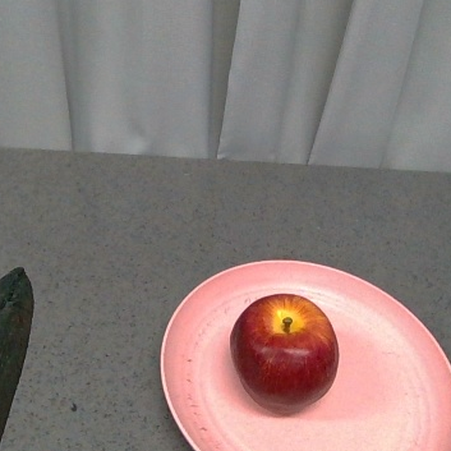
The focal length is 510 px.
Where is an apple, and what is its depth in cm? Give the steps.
Position in the image: (285, 353)
Edges: (259, 299), (311, 403)
Size in pixels = √((311 − 259)² + (403 − 299)²) = 116 px
Physical size ≈ 7.9 cm
Depth = focal length × physical size / size in pixels = 510 × 7.9 / 116 = 34.7 cm
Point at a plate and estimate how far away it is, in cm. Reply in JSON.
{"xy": [385, 429], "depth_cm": 37.3}
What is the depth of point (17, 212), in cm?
58.5
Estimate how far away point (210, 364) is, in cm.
41.1
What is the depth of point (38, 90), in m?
0.666
